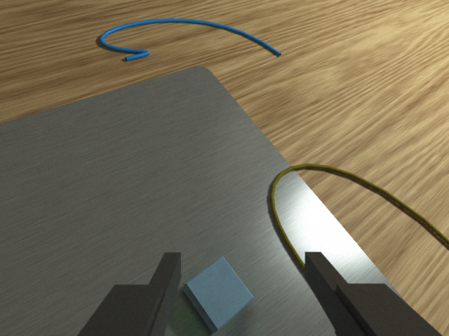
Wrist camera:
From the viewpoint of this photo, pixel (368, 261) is 9in away.
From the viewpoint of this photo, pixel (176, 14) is 14in away.
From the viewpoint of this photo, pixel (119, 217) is 9in away.
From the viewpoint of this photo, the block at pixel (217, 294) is 7in away.
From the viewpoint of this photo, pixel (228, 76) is 13in away.
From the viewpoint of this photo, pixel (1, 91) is 10in away.
